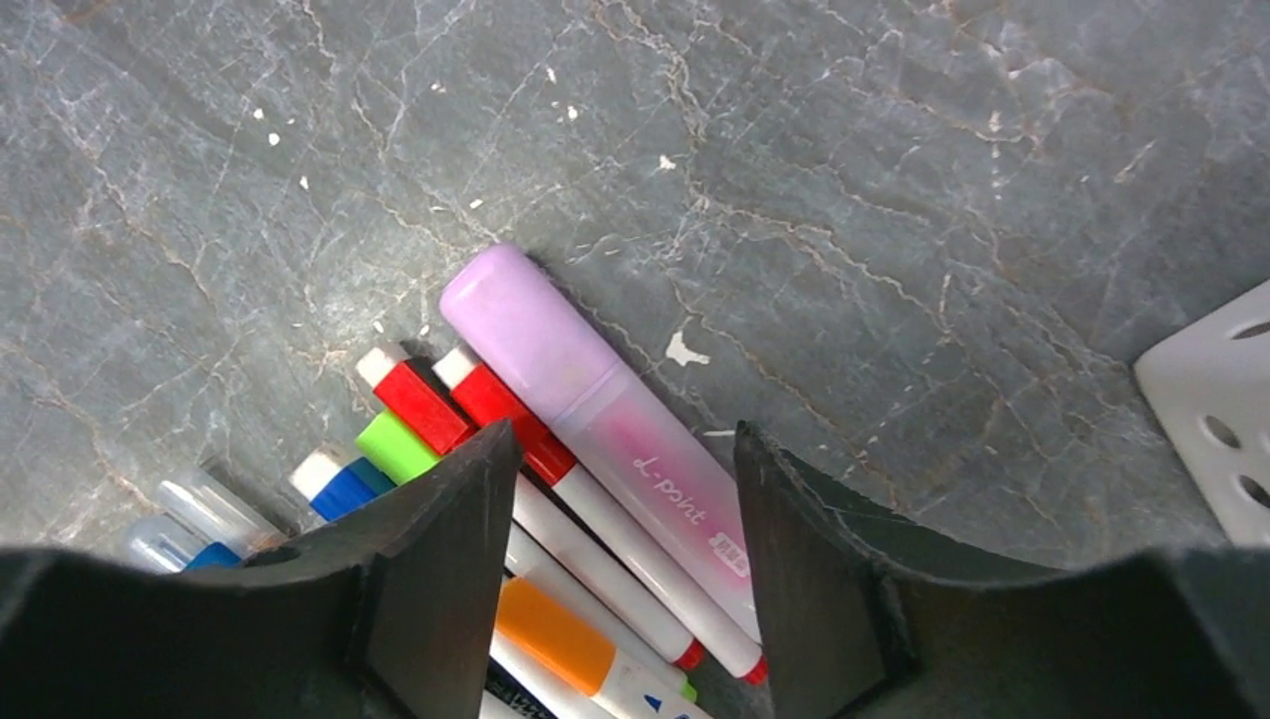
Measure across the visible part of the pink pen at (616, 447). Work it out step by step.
True span ≈ 2.3 cm
Endpoints: (591, 471), (662, 404)
Apparent span = √((662 − 591)² + (471 − 404)²) = 98 px
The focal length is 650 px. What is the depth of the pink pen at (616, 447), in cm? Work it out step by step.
Depth = focal length × true span ÷ apparent span = 650 × 2.3 ÷ 98 = 15.3 cm
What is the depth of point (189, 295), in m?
0.170
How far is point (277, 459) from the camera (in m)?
0.172
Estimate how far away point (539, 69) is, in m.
0.159
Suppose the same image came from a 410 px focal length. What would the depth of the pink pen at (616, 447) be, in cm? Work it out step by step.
Depth = focal length × true span ÷ apparent span = 410 × 2.3 ÷ 98 = 9.6 cm
